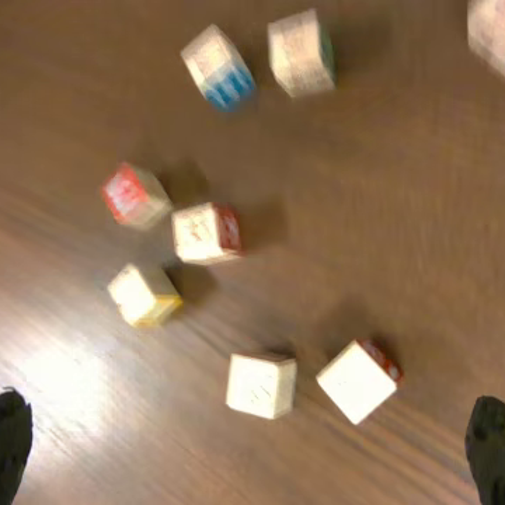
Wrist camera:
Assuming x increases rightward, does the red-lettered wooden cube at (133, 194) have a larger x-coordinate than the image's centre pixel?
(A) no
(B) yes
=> A
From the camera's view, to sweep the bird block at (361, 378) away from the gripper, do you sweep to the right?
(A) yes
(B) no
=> A
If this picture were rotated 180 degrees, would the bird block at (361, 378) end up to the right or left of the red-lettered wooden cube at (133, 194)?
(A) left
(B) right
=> A
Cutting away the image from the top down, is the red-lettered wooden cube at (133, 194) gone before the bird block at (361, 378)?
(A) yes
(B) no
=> A
